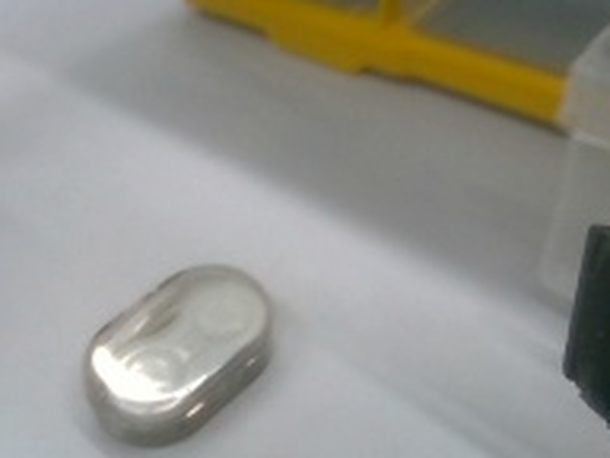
- the surface at (x=608, y=173) / the surface at (x=49, y=421) distance: 169 mm
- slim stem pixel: No slim stem in this image
